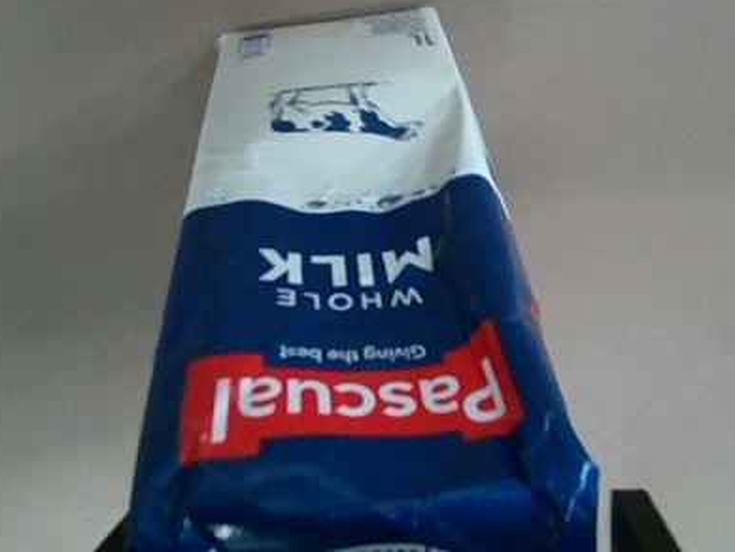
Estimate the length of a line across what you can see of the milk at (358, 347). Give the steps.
Physical size ≈ 6.8 cm
Opposite edges: (157, 347), (545, 347)
Size in pixels = 545 - 157 = 388 px
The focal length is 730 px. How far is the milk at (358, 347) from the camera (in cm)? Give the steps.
Depth = focal length * physical size / size in pixels = 730 * 6.8 / 388 = 12.8 cm
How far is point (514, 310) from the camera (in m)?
0.14
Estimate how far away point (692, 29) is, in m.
0.27
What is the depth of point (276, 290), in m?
0.14
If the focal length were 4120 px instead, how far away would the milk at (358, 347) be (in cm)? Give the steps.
Depth = focal length * physical size / size in pixels = 4120 * 6.8 / 388 = 72.2 cm
